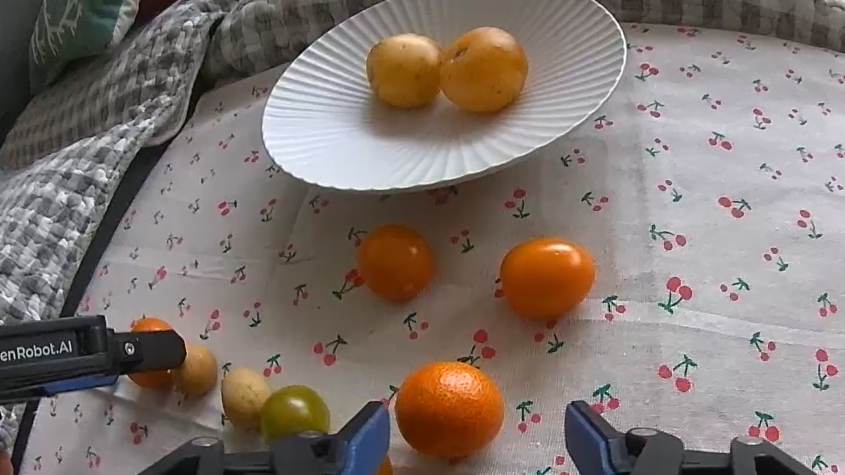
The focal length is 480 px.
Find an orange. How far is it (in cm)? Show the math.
Position in the image: (447, 404)
Edge pixels: (449, 362), (449, 459)
Size in the image = 459 - 362 = 97 px
Real size ~ 3.5 cm
Distance = focal length * real size / size in the image = 480 * 3.5 / 97 = 17.3 cm
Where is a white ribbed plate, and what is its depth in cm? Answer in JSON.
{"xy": [328, 134], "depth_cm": 25.7}
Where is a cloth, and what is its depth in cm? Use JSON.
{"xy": [784, 214], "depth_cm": 20.6}
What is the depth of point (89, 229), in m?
0.278
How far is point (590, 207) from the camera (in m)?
0.224
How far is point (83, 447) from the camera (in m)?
0.215
